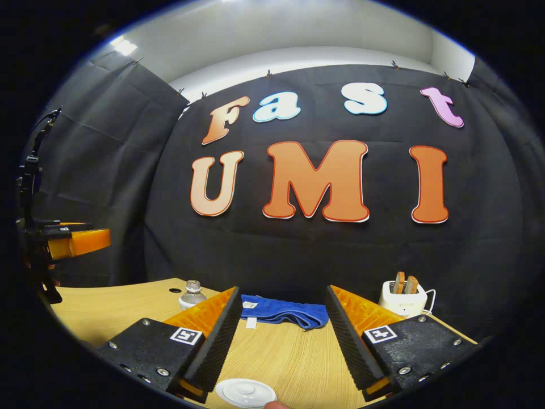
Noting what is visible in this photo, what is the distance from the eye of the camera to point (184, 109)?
111.1 cm

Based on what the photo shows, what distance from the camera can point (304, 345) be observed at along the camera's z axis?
1.035 ft

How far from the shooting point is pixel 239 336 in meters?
0.355

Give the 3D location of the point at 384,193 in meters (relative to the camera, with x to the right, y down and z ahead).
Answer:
(0.333, -0.040, 0.470)

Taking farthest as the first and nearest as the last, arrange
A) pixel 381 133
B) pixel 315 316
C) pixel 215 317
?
pixel 381 133
pixel 315 316
pixel 215 317

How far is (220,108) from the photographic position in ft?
2.906

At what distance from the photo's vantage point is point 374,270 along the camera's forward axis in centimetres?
46.2

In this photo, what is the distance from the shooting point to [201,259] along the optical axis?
0.683 meters

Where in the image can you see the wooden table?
(104, 309)

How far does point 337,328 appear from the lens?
0.089 metres

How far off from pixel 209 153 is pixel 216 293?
697mm

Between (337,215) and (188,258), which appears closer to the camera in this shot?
(337,215)

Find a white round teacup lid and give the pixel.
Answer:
(246, 393)

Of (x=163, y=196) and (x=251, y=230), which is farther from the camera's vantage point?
(x=163, y=196)

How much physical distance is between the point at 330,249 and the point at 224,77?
4.898 ft

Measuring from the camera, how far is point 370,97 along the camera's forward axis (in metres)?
0.542

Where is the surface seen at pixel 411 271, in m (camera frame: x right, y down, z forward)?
(0.430, 0.235, 0.403)

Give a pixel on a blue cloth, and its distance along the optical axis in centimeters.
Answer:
(285, 311), 44.8 centimeters

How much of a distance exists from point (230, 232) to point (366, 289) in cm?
52.9

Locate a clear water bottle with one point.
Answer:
(192, 294)

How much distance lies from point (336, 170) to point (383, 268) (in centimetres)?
38.5
